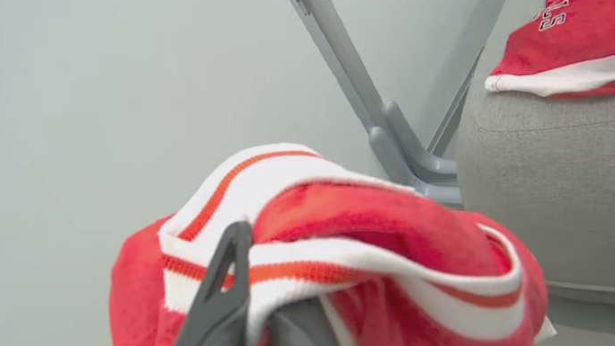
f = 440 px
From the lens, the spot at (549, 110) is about 18.8 in away.
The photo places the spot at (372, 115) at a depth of 32.2 in.
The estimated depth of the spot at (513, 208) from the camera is 20.5 in.
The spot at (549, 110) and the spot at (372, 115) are 14.4 in apart.
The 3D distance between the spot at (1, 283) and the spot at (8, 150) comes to 5.0 in.
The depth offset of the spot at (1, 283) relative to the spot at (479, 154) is -6.4 in.
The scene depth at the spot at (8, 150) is 14.9 in.
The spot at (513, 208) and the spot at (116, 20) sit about 19.2 in from each other.
